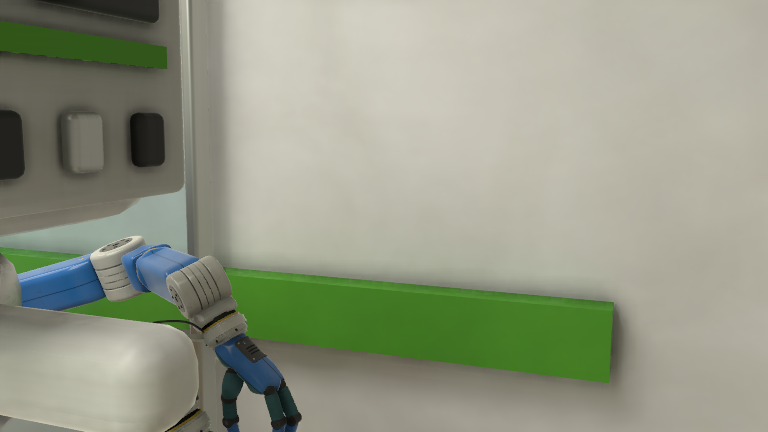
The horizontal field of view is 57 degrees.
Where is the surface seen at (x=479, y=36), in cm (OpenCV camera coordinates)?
(17.7, -33.2, 130.3)

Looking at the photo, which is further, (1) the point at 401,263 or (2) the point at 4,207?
(1) the point at 401,263

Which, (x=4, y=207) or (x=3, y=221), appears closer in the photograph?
(x=4, y=207)

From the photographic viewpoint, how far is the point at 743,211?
1.187m

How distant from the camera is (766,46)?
1145 millimetres

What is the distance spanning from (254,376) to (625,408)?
72.6 cm

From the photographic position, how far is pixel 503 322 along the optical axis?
1288mm

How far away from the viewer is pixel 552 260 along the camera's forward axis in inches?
51.49

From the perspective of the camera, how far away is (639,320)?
4.157ft

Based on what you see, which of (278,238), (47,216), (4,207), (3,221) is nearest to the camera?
(4,207)

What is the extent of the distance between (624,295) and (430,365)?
1.322 ft

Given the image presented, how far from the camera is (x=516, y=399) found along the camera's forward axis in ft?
4.478

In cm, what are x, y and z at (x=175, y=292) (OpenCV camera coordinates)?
(-28.6, 10.5, 96.5)

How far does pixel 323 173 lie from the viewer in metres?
1.448

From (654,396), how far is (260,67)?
0.999 m

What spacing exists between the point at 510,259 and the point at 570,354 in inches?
8.07

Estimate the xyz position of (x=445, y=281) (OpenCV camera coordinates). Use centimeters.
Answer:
(12.1, 12.9, 138.6)

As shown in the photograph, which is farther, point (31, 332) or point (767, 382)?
point (767, 382)

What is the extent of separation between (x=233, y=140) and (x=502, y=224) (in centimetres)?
60.3

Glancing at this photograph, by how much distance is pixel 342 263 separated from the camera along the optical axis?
145.9cm

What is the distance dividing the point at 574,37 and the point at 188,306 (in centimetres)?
79.9

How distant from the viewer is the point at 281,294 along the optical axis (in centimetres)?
144.3

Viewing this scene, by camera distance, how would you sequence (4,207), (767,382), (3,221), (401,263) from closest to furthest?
(4,207), (3,221), (767,382), (401,263)
